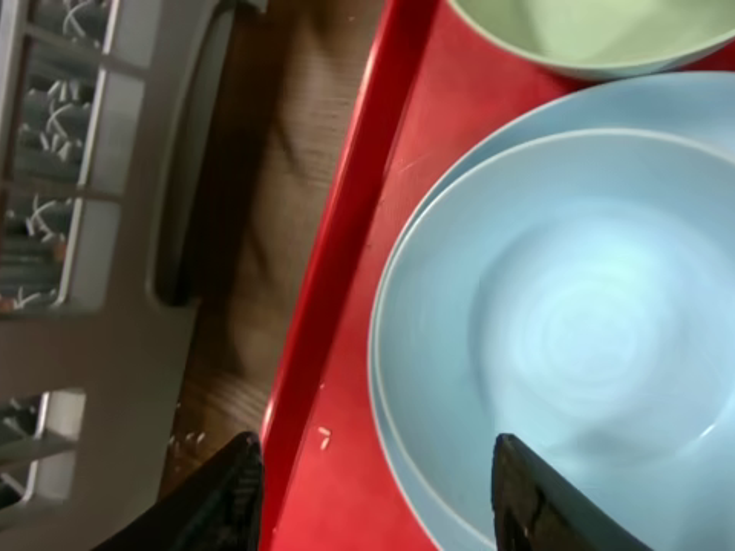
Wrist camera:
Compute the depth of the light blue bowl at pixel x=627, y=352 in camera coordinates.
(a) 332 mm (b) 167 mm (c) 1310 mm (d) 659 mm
b

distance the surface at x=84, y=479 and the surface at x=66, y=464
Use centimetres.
1.5 cm

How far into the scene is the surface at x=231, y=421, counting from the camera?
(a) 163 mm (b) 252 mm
b

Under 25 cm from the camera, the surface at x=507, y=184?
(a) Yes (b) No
a

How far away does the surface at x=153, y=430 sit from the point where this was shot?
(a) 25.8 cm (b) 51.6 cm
a

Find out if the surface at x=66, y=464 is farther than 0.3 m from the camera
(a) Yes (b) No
b

